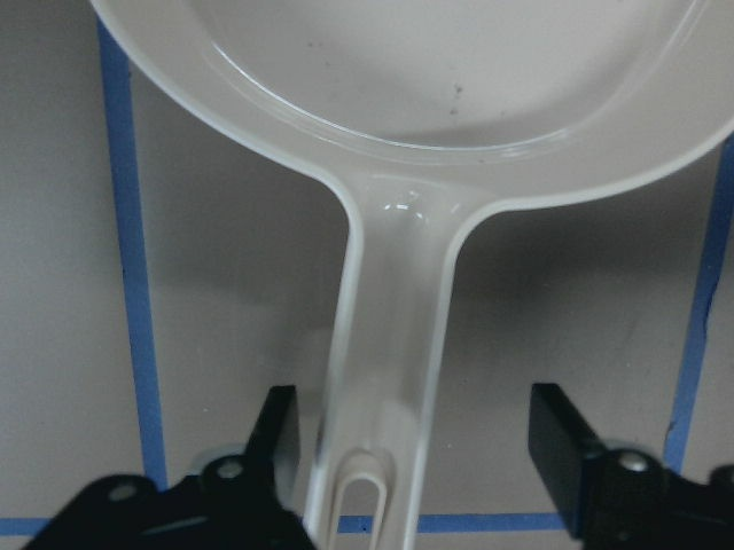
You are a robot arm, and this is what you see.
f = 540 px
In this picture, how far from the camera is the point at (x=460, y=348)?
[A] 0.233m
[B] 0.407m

[A] 0.233m

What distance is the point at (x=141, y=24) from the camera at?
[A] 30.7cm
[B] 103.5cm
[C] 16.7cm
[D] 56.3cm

[C] 16.7cm

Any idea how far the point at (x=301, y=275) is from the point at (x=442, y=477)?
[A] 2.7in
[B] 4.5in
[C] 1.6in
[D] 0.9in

[B] 4.5in

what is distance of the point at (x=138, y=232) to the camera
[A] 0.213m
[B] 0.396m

[A] 0.213m

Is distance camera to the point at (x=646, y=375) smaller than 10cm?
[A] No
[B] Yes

[A] No

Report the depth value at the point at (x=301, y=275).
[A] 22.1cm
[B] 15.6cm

[A] 22.1cm

